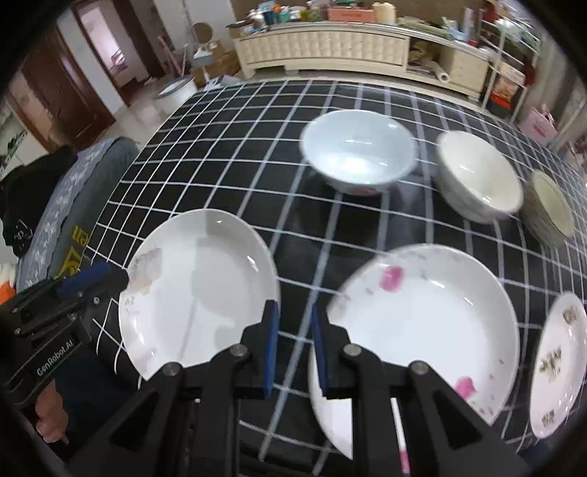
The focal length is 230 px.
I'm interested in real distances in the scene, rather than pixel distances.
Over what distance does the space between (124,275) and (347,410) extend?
8.12 inches

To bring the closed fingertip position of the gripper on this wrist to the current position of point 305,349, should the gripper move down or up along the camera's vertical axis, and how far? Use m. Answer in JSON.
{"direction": "down", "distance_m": 0.048}

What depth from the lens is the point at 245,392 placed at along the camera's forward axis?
0.062 metres

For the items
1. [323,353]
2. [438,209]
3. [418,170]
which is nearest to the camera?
[323,353]

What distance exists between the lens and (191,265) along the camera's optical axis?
21.5 cm

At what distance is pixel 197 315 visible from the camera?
19.4 centimetres

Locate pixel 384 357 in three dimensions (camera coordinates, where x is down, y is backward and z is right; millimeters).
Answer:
(89, -156, 73)

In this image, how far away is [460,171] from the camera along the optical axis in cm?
20.3

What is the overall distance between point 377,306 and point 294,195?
0.143 m

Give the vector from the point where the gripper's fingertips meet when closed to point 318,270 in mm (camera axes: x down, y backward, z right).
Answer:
(-17, -73, 20)

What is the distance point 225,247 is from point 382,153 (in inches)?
7.75

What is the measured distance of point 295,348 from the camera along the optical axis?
0.578ft

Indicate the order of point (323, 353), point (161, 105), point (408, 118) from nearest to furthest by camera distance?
point (323, 353) → point (408, 118) → point (161, 105)

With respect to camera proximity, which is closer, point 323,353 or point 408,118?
point 323,353

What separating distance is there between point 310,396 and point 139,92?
371.8 centimetres

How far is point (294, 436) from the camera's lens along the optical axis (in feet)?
0.463

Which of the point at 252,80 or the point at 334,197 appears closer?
the point at 334,197

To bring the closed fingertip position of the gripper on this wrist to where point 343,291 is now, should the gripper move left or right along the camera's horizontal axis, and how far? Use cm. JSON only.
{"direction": "right", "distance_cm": 3.3}

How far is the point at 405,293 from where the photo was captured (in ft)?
0.561

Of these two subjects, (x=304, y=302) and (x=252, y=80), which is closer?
(x=304, y=302)

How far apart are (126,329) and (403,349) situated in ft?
0.874

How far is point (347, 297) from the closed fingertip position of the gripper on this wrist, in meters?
0.048

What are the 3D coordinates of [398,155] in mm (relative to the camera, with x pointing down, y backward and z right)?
(-96, -200, 108)

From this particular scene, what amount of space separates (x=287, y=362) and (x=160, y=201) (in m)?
0.268

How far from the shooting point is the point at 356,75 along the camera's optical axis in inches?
44.34

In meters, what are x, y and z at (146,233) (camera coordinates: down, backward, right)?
(-0.021, -0.255, -0.199)

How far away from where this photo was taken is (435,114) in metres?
0.277
